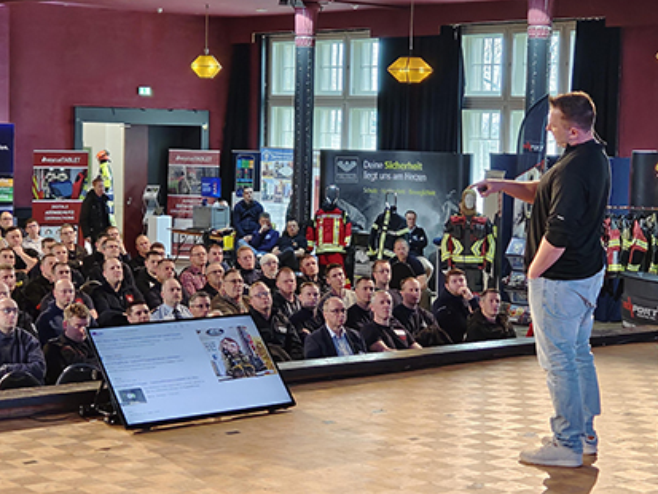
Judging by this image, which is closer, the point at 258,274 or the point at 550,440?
the point at 550,440

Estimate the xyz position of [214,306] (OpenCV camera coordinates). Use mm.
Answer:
(-855, 446, 8973)

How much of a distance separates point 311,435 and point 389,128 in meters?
12.1

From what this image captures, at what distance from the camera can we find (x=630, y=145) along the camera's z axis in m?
14.3

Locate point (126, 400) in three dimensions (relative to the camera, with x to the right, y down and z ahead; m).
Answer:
(-0.86, 0.65, 5.10)

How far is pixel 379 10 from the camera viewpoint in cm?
1688

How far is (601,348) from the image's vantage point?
296 inches

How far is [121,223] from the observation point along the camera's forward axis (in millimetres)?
19567

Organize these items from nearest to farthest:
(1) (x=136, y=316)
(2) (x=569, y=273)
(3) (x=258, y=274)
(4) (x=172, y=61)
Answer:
(2) (x=569, y=273)
(1) (x=136, y=316)
(3) (x=258, y=274)
(4) (x=172, y=61)

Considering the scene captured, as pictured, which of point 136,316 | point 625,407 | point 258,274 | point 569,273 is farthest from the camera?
point 258,274

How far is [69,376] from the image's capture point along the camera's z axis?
596 cm

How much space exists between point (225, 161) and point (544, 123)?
8310 mm

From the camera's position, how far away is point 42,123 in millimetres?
17584

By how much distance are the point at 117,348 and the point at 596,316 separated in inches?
343

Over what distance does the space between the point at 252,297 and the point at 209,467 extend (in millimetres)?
3888

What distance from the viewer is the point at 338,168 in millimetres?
15031

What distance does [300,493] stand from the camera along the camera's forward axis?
165 inches

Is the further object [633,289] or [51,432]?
[633,289]

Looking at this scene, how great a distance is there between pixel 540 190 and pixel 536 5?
28.1 feet

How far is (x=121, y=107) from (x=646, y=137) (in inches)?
321

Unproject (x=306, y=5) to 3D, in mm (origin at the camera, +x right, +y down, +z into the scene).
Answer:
(-283, -3063, 15216)

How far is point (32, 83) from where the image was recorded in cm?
1745

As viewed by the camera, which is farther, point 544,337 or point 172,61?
point 172,61
